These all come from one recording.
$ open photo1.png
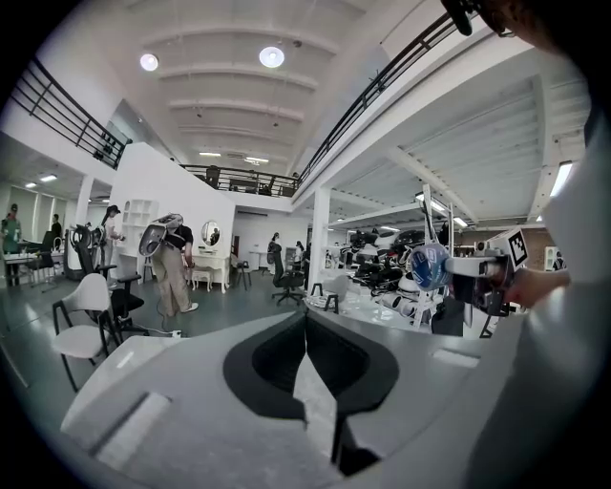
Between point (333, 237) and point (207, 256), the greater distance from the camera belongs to point (333, 237).
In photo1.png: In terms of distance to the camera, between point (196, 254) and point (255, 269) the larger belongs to point (255, 269).
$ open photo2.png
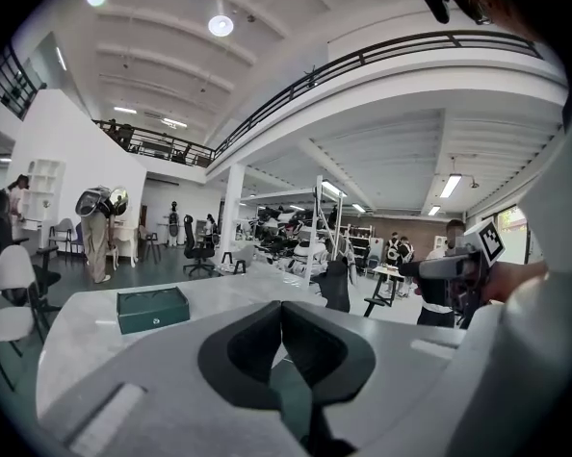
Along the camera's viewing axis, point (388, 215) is 5.3 metres out.
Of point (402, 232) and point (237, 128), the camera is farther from point (402, 232).
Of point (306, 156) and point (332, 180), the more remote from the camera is point (332, 180).
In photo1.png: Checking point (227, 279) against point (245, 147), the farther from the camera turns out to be point (245, 147).
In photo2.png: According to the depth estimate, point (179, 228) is 4.8 metres from the camera.
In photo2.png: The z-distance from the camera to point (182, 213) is 4.9 metres.
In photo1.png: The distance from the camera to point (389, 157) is 1.7 metres.
